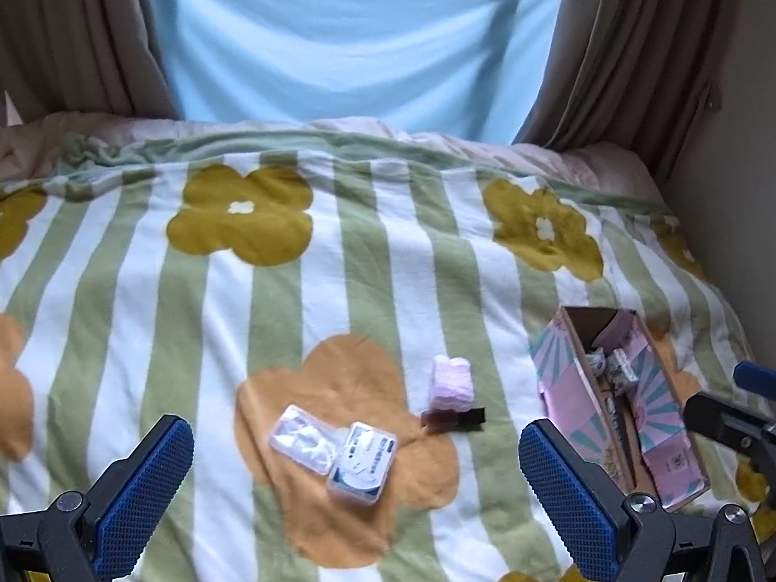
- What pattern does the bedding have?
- Green and white stripes with large flowers
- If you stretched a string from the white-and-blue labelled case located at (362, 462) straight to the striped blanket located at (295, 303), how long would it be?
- ~24.2 cm
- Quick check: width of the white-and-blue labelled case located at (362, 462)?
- ~6.3 cm
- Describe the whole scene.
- A robot gripper with blue textured pads reaches over a bed covered in a striped, flowered blanket. A small open clear case with a blue-printed label, a pale pink lump, a small dark item and an open pink and teal cardboard box lie on the bed. Behind it, brown curtains frame a light blue covering at the window.
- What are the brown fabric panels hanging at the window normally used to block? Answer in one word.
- Light
